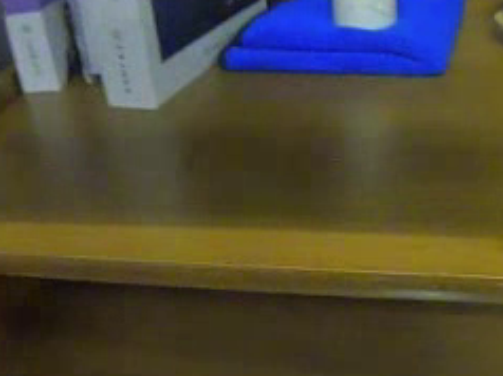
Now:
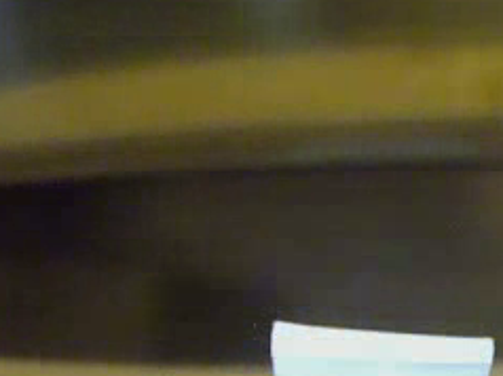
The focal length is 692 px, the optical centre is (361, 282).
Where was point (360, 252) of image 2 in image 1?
[431, 361]
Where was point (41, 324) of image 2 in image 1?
out of view
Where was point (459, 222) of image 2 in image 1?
out of view
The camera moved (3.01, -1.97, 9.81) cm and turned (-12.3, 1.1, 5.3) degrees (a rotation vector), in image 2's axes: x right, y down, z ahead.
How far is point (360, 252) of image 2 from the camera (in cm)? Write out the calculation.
Match in image 1: (431, 361)
Lens distortion: too large to triangulate
Depth ≈ 25.8 cm
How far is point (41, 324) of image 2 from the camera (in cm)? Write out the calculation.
Match in image 1: out of view, so can't triangulate
Depth ≈ 25.1 cm
